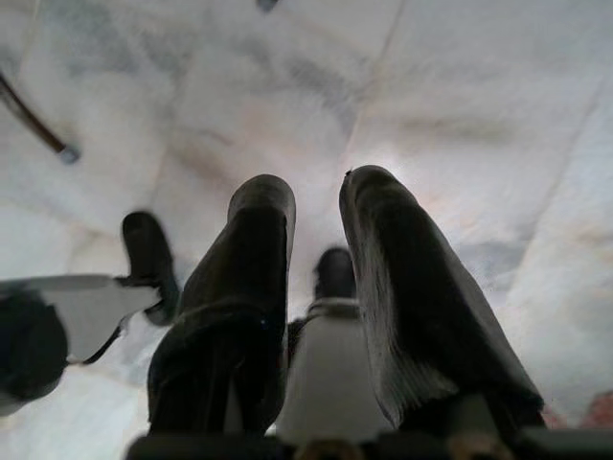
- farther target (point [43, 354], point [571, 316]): point [571, 316]
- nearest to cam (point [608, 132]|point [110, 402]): point [608, 132]
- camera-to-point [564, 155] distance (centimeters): 60
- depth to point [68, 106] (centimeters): 64
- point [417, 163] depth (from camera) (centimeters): 61
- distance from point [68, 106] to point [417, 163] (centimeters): 58
